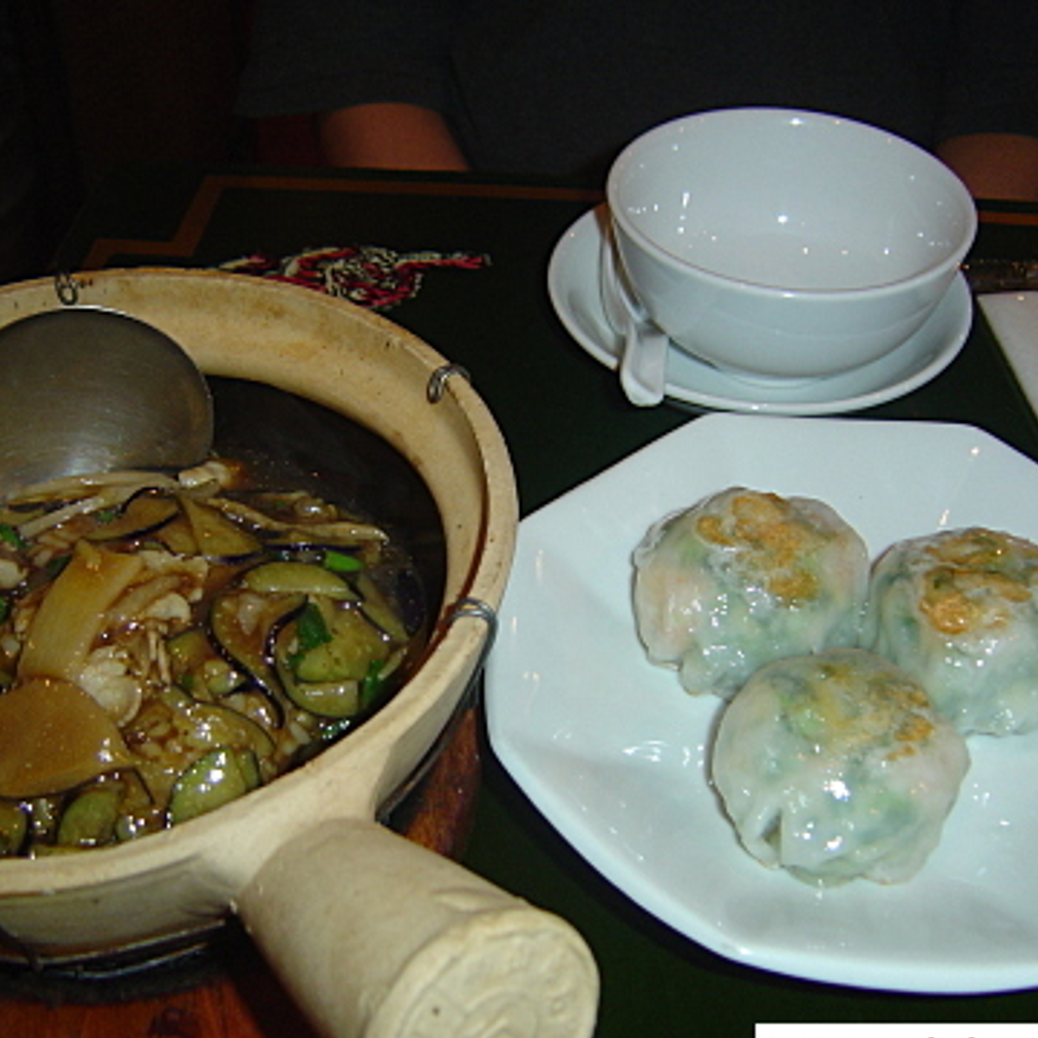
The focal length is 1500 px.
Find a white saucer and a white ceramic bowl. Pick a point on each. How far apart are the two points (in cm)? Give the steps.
White saucer: pixel (736, 390), depth ≈ 48.5 cm
White ceramic bowl: pixel (785, 237), depth ≈ 52.5 cm
Gap in the image plane ≈ 6.2 cm
Depth gap = 52.5 − 48.5 = 4.0 cm
Straight-line distance = √(gap in the image plane² + depth gap²) = √(6.2² + 4.0²) = 7.4 cm
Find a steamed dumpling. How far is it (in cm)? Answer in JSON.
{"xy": [837, 768], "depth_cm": 35.9}
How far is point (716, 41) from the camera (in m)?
0.610
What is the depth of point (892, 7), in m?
0.610
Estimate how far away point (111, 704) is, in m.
0.355
